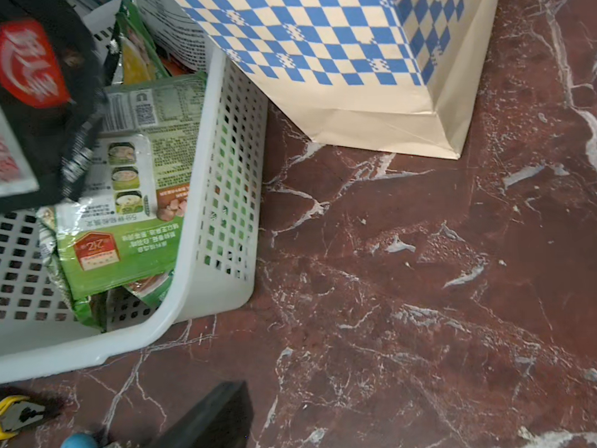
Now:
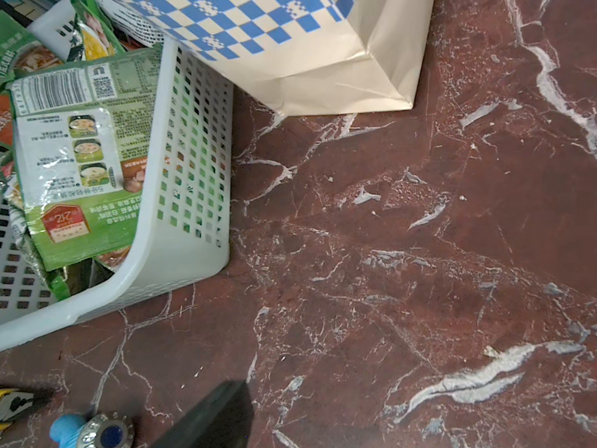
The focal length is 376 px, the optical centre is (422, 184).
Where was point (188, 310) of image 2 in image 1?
[208, 339]
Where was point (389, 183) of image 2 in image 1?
[425, 235]
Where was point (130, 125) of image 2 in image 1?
[168, 154]
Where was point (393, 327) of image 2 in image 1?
[422, 391]
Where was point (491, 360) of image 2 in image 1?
[526, 443]
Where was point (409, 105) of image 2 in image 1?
[456, 156]
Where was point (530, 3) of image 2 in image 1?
[583, 63]
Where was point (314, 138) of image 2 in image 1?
[348, 174]
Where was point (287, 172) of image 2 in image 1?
[318, 207]
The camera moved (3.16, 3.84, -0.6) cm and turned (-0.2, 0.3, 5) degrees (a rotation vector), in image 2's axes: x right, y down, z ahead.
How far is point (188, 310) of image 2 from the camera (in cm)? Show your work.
In image 1: (208, 339)
Lens distortion: small, but non-square pixels can throw off triangulation
Estimated depth ≈ 34.6 cm
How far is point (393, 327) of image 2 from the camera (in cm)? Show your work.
In image 1: (422, 391)
Lens distortion: small, but non-square pixels can throw off triangulation
Estimated depth ≈ 27.2 cm
